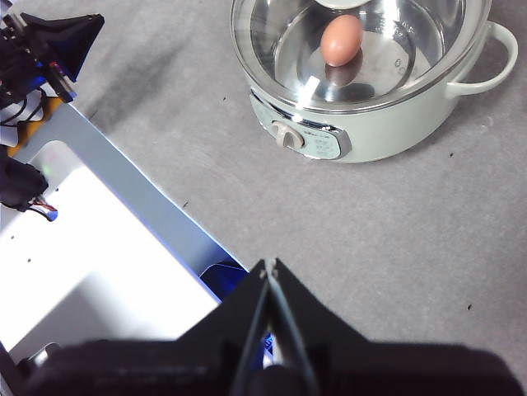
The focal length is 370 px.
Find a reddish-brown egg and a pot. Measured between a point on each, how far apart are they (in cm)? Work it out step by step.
Reddish-brown egg: at (342, 40), depth ≈ 40.7 cm
Pot: at (387, 115), depth ≈ 33.0 cm
Difference across the image ≈ 10.2 cm
Depth difference = 40.7 - 33.0 = 7.7 cm
Total distance = sqrt(difference across the image^2 + depth difference^2) = sqrt(10.2^2 + 7.7^2) = 12.8 cm
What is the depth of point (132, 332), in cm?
44.5
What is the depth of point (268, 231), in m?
0.452
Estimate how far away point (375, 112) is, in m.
0.324
